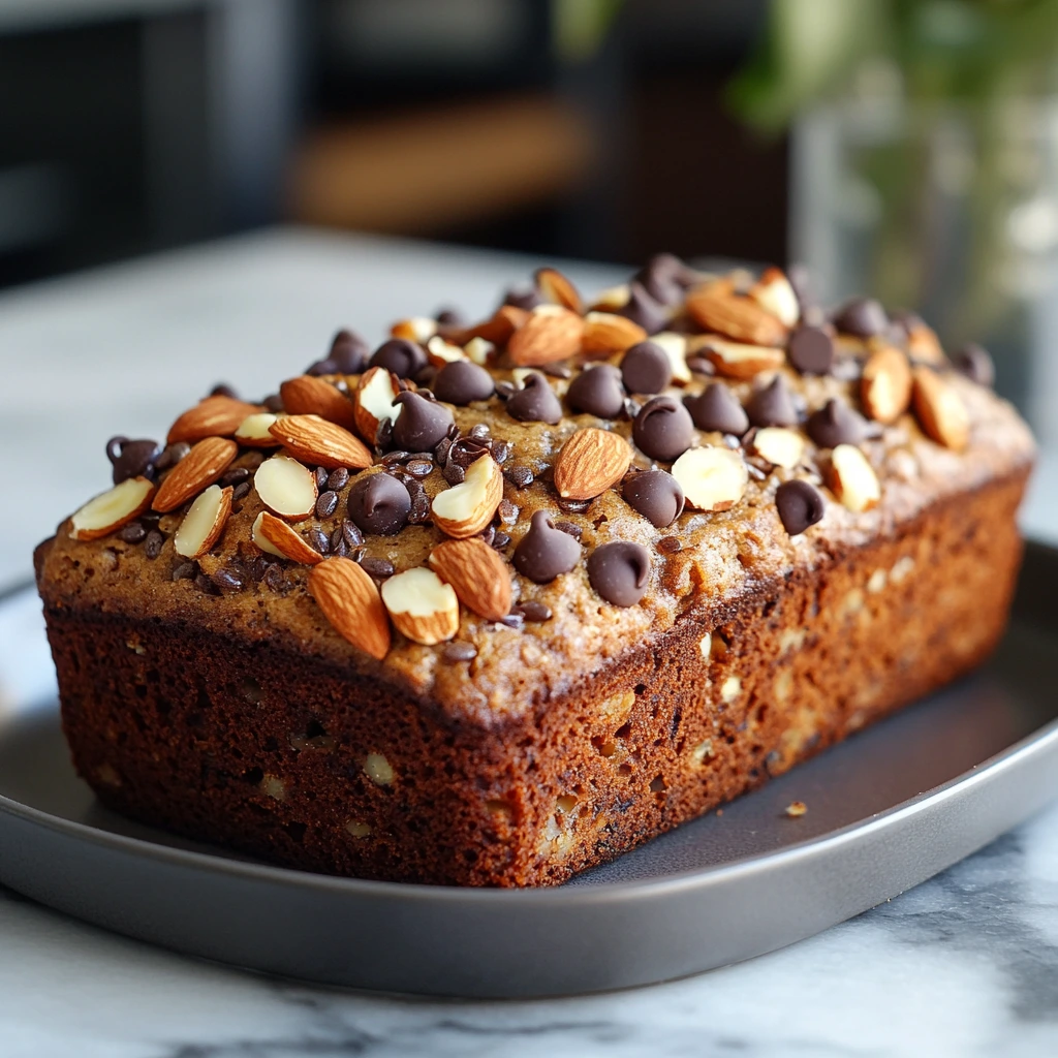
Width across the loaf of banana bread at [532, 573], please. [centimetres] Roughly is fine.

11 cm.

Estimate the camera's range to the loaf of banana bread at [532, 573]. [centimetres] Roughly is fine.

43 cm.

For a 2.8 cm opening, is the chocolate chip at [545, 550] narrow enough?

Yep.

